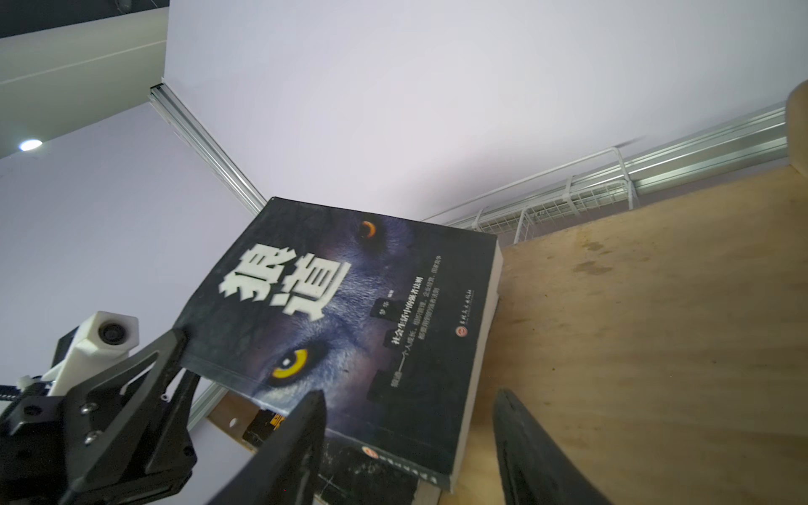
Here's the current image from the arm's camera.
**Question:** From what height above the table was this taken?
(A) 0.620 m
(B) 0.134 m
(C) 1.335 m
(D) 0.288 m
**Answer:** (B)

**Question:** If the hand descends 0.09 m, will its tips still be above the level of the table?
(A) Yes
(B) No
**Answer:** (B)

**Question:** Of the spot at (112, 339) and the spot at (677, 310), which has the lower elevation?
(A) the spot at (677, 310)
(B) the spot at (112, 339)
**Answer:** (A)

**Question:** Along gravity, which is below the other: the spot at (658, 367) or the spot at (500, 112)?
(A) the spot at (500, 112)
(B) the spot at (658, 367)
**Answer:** (B)

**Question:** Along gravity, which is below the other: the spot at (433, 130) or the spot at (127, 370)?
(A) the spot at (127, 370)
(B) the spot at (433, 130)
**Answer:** (B)

